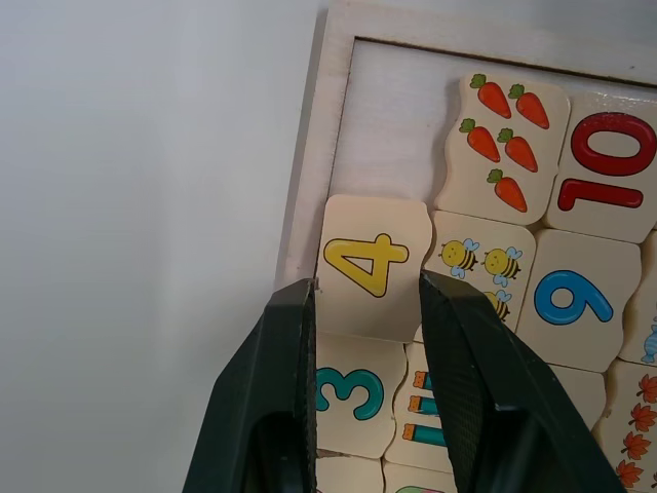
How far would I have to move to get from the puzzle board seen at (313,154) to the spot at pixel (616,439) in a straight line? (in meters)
0.115
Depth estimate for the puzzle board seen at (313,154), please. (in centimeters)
11.0
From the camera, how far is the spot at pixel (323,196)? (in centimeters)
11.1
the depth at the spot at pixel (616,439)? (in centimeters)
11.1
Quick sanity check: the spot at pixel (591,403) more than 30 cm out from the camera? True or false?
false
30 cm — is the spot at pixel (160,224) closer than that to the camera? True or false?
true
